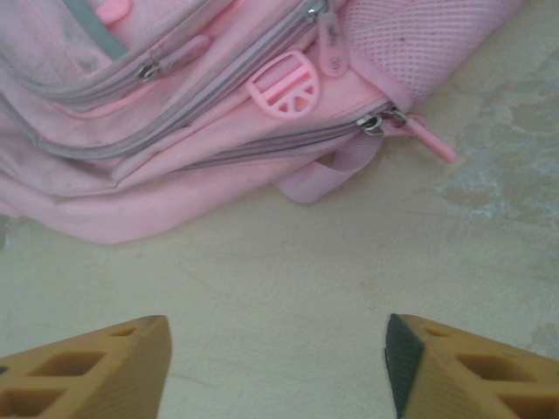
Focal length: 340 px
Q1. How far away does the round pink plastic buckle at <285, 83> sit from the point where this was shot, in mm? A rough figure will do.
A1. roughly 163 millimetres

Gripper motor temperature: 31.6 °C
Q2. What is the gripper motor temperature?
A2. 31.6 °C

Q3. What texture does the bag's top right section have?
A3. It has a mesh texture with a fine net-like pattern.

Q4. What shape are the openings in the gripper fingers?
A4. They are roughly four-sided openings with slanted sides.

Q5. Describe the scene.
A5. A pink backpack with several zippers lies on a pale, worn surface. Two yellowish-brown gripper fingers with cut-out openings reach in from the bottom corners. Nothing is held between them.

